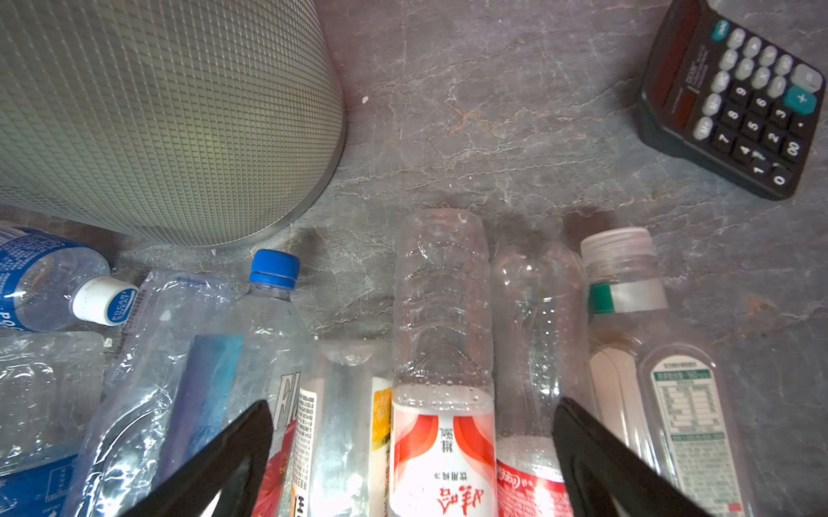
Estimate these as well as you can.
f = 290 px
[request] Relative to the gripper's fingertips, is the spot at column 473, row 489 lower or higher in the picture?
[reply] lower
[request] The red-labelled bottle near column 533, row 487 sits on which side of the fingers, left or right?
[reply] right
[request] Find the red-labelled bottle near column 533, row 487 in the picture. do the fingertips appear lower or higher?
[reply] higher
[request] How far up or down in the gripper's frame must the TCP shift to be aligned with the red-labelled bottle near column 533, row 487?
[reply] 7.9 cm down
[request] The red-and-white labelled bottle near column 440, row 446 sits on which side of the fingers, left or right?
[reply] right
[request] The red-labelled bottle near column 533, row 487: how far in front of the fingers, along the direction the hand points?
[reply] 2.1 cm
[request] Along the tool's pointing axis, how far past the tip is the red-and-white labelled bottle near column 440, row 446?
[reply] 3.0 cm
